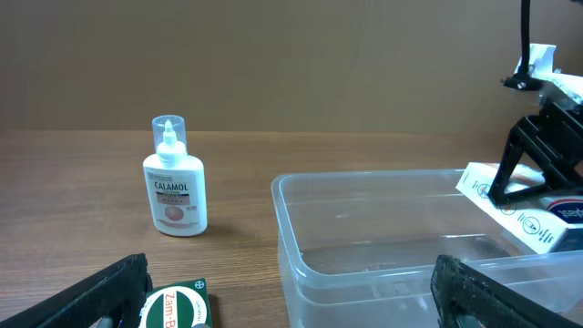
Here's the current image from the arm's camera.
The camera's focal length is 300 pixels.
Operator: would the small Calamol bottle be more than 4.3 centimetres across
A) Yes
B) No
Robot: A) Yes
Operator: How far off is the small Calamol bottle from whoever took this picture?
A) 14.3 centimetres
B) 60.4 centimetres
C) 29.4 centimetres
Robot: C) 29.4 centimetres
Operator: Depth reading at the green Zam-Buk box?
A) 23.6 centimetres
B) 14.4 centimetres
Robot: A) 23.6 centimetres
